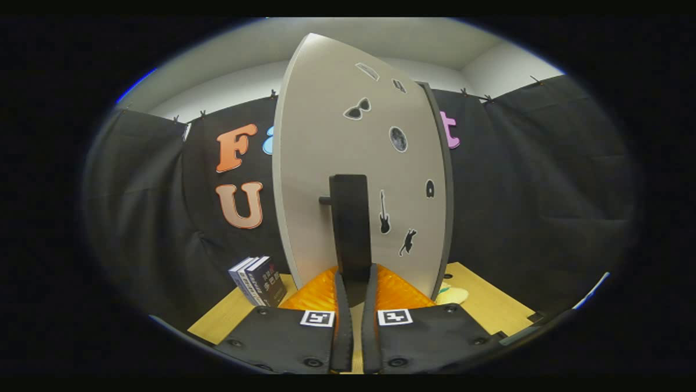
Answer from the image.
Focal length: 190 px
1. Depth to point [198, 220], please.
~89.7 centimetres.
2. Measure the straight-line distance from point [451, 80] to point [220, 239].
~204.8 centimetres.
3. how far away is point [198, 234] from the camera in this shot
~88.6 centimetres.
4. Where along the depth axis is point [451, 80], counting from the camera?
~106.2 centimetres.
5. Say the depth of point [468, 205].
~85.3 centimetres.
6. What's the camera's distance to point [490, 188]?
~82.4 centimetres.
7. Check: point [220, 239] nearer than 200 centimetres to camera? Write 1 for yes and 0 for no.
1
